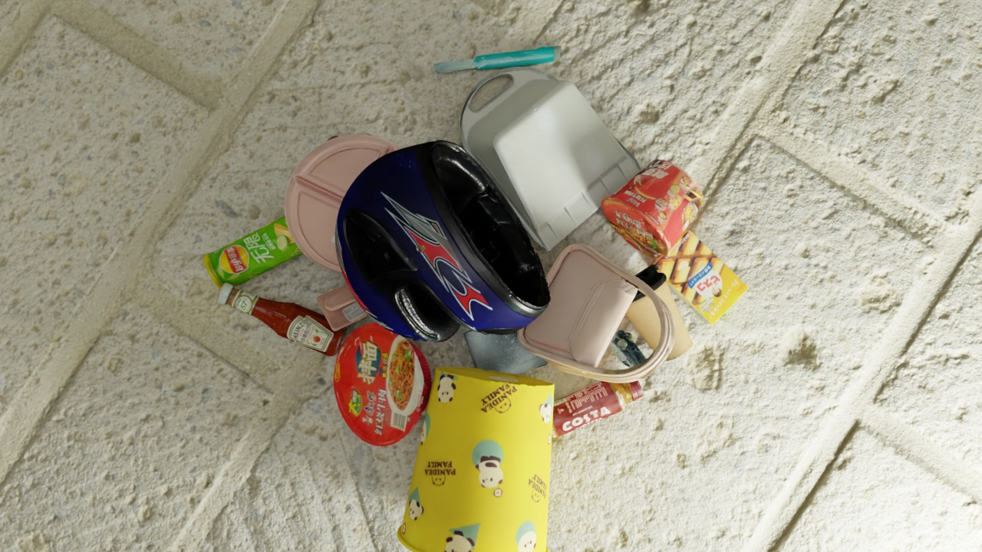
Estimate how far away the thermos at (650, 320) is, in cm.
114.0
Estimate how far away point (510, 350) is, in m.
1.162
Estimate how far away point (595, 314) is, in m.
1.028
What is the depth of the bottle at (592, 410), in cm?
114.8
